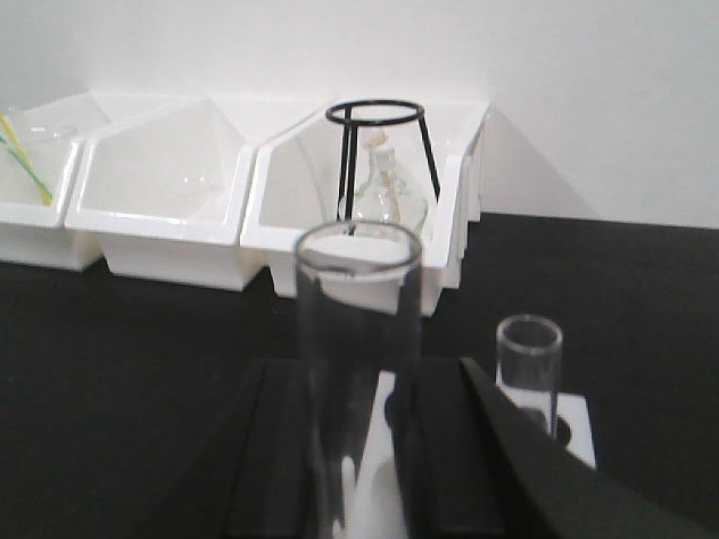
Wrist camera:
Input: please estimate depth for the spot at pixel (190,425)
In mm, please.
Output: 331
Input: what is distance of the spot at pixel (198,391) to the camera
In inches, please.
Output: 14.1
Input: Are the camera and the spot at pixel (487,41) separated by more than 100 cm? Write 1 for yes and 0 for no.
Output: 0
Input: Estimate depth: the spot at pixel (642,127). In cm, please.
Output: 51.6
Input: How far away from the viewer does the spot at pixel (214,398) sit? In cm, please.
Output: 35.1
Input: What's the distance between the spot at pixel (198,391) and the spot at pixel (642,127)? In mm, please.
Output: 444
